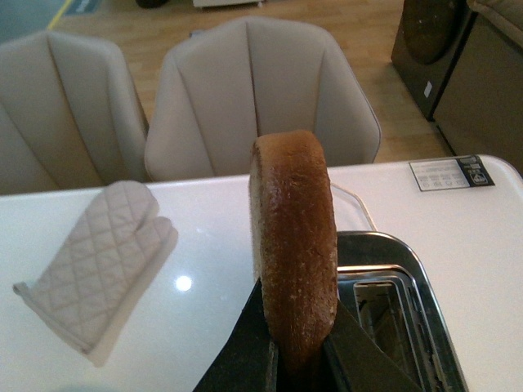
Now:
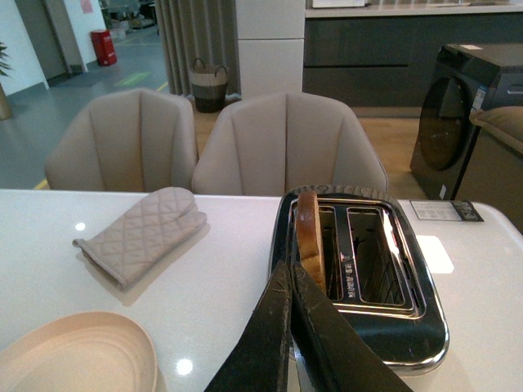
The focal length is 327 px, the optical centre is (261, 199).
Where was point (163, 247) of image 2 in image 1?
[126, 284]
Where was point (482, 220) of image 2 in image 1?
[493, 184]
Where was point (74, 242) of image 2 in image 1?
[15, 288]
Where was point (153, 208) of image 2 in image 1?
[103, 222]
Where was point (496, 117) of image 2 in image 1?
[499, 0]
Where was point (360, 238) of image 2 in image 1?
[368, 300]
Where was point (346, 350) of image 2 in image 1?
on the gripper
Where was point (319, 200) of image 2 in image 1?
hidden
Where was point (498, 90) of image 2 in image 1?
out of view
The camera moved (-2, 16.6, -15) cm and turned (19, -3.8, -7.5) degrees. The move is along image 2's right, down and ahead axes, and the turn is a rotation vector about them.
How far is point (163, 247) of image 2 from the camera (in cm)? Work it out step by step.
In image 1: (126, 284)
Lens distortion: small
Corrected for the turn = (126, 284) rotated by (-19, 3.8, 7.5) degrees = (115, 390)
Parallax in y = 390 - 247 = 143 px
Pixels from centre = 390 - 199 = 191 px
Depth = (focal length × move down - pixels from centre × move ahead) / parallax = (327 × 16.6 - 191 × (-15)) / 143 = (5428.2 - (-2865)) / 143 = 8293.2 / 143 = 58.0 cm
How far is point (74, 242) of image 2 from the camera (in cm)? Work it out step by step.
In image 1: (15, 288)
Lens distortion: small
Corrected for the turn = (15, 288) rotated by (-19, 3.8, 7.5) degrees = (-1, 375)
Parallax in y = 375 - 242 = 133 px
Pixels from centre = 375 - 199 = 176 px
Depth = (focal length × move down - pixels from centre × move ahead) / parallax = (327 × 16.6 - 176 × (-15)) / 133 = (5428.2 - (-2640)) / 133 = 8068.2 / 133 = 60.7 cm
